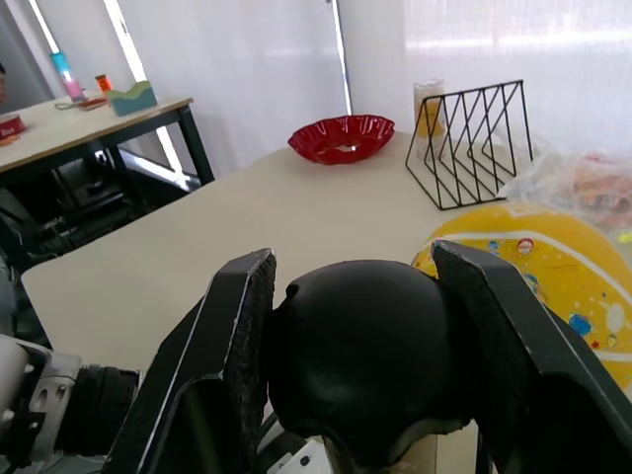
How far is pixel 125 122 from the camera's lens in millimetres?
1385

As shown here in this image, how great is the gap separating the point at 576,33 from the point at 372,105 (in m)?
0.480

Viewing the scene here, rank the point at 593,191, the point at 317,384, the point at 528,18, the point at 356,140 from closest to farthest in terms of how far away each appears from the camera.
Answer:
the point at 317,384, the point at 593,191, the point at 528,18, the point at 356,140

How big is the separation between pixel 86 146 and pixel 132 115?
227mm

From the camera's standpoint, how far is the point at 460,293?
81mm

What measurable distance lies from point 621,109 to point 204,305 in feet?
2.665

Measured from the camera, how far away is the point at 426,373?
2.60 inches

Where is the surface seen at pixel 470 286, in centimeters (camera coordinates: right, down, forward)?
(3.1, 1.0, 7.8)

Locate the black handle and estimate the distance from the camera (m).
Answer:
(361,359), 0.067 m

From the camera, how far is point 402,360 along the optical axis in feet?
0.219

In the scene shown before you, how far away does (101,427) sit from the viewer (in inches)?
10.63

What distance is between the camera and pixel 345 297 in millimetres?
78

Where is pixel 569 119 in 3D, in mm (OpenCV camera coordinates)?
(468, -211, 699)

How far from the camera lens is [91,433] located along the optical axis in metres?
0.269

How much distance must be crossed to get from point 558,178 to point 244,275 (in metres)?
0.613

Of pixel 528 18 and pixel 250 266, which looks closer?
pixel 250 266

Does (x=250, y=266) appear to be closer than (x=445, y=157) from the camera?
Yes

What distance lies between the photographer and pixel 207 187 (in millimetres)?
877
